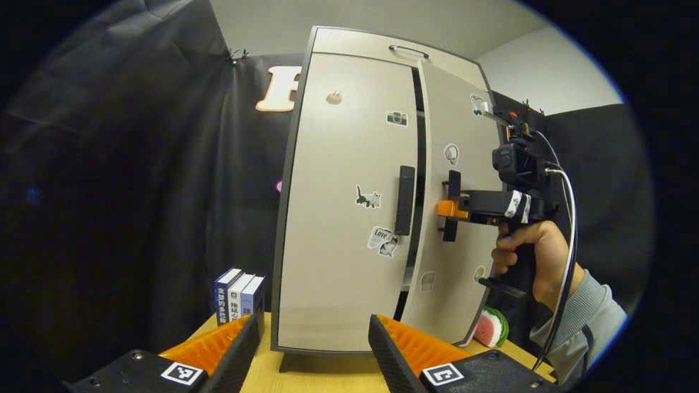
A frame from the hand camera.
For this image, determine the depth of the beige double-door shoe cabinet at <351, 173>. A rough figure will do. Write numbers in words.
seventeen inches
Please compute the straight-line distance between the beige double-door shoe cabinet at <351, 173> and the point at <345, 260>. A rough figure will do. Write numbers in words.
seven inches
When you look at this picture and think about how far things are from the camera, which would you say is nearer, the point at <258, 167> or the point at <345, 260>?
the point at <345, 260>
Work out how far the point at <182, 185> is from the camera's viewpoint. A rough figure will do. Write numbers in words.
twenty-three inches
